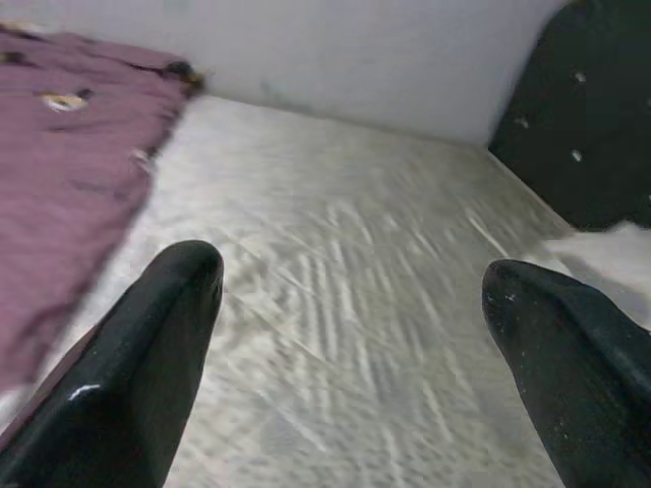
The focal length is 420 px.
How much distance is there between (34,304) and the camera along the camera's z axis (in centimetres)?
49.9

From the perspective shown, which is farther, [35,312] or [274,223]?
[274,223]

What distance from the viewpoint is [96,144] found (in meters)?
0.85

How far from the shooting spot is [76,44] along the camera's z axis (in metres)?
1.19

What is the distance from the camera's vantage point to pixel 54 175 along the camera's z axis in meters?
0.74

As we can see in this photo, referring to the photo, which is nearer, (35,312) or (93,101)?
(35,312)

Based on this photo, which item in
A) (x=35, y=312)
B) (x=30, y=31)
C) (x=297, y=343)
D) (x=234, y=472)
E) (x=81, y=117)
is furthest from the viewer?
(x=30, y=31)

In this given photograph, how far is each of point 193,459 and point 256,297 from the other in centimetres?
26.1

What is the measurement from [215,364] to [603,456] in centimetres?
51.5

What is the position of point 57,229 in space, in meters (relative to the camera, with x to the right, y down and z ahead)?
(-0.413, -0.021, 0.628)

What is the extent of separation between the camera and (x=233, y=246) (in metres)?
0.74

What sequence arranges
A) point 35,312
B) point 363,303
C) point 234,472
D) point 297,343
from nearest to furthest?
point 234,472, point 35,312, point 297,343, point 363,303

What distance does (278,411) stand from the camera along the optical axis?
495 mm

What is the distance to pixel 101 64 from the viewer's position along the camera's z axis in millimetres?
1159

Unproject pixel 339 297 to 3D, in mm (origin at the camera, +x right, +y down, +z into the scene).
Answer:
(17, 91, 693)

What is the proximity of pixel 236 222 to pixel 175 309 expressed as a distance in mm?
744

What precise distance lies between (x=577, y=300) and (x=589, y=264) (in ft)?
2.78

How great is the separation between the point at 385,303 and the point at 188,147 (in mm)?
630

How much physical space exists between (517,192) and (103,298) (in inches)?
47.02

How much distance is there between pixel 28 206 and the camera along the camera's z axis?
659 mm

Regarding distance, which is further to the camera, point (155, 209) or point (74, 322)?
point (155, 209)

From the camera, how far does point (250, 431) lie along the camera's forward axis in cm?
46.7

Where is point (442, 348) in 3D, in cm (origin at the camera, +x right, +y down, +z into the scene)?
(18.0, 16.6, 65.2)
